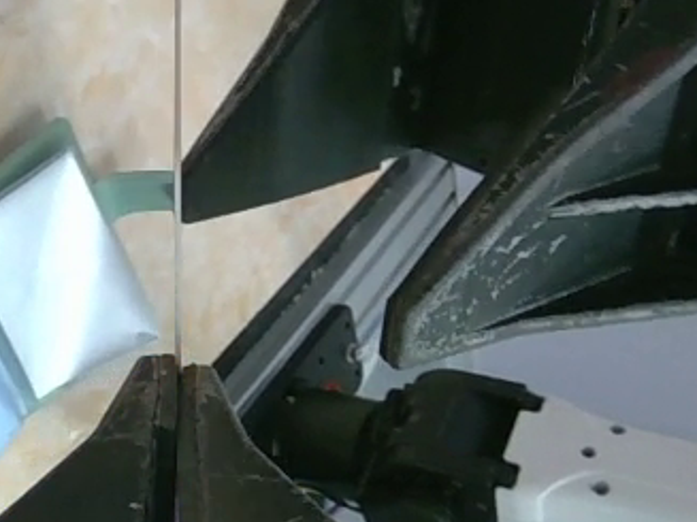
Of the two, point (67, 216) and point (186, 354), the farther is point (186, 354).
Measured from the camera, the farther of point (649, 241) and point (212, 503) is point (649, 241).
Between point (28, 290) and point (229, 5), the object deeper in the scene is point (229, 5).
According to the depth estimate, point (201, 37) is 46.6 cm from the camera.
